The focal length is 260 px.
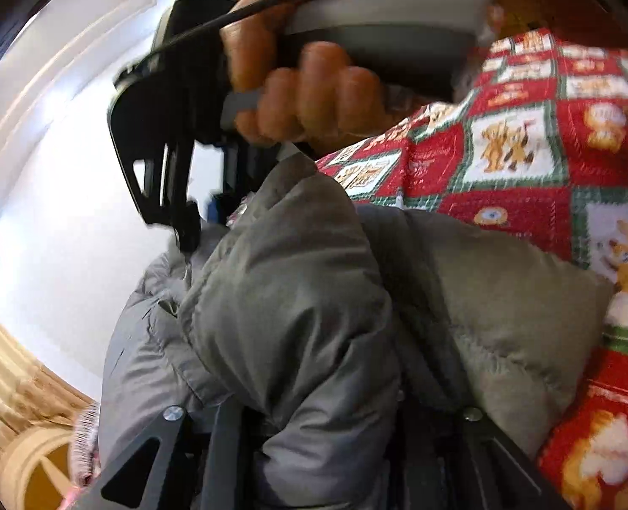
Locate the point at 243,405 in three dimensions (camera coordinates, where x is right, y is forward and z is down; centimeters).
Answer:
(-2.3, 7.1, 4.8)

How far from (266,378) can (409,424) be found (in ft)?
0.143

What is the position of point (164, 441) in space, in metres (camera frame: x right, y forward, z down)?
(-0.044, 0.051, 0.053)

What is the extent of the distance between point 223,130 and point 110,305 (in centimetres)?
186.8

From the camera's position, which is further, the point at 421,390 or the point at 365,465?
the point at 421,390

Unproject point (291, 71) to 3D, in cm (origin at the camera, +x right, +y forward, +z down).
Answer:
(-0.7, 6.5, -5.7)

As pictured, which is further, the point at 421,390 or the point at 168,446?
the point at 421,390

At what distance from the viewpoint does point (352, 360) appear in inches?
2.34

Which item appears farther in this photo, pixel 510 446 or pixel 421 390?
pixel 421 390

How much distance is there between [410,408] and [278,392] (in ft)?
0.133

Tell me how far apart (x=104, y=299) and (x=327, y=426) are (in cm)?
193.0

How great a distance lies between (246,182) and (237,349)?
0.283ft

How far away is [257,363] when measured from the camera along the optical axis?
0.219ft

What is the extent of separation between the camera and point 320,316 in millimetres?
63

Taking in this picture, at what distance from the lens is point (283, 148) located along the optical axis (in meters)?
0.121

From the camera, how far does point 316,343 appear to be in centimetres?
6.3

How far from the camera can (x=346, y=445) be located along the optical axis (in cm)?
4.9

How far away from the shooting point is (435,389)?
0.228 feet

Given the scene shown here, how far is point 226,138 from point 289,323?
9.1 centimetres

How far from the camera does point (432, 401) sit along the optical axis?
0.223 feet

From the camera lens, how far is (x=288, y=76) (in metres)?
0.066
